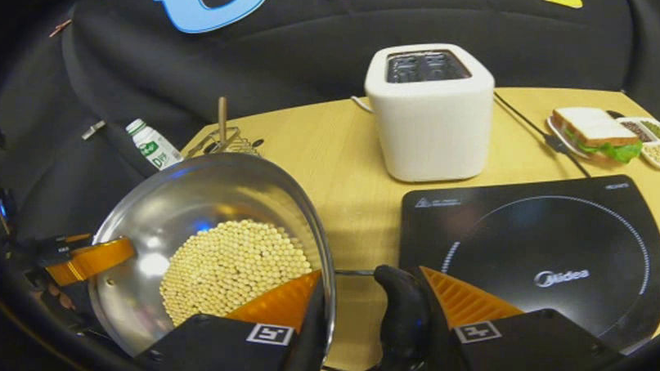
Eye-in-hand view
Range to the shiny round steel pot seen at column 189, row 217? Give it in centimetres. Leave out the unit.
23.3
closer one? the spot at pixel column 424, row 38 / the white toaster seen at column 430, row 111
white toaster seen at column 430, row 111
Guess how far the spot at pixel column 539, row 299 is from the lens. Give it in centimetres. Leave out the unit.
11.6
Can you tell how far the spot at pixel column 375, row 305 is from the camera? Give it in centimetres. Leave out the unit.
21.0
